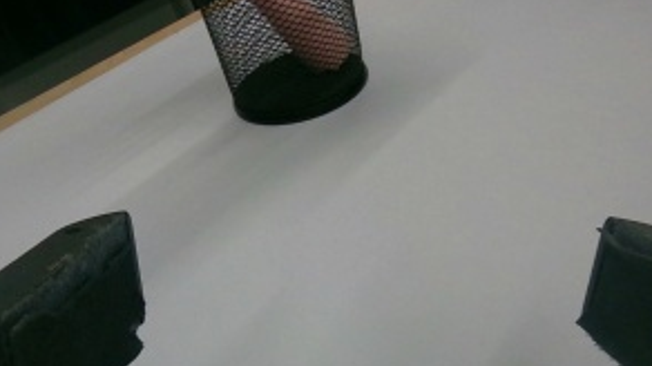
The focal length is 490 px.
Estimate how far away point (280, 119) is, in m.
0.272
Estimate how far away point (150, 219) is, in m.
0.235
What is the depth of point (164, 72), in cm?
37.5
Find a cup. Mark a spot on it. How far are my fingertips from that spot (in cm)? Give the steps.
Where the fingertips would meet: pixel (371, 263), depth: about 11.2 cm
Cup: pixel (286, 47), depth: about 25.8 cm
Ahead = object depth - fingertip depth = 25.8 - 11.2 = 14.6 cm
Right of the fingertips: about -3.2 cm
Down from the fingertips: about -11.2 cm
Distance = sqrt(ahead^2 + right^2 + down^2) = sqrt(14.6^2 + (-3.2)^2 + (-11.2)^2) = 18.7 cm
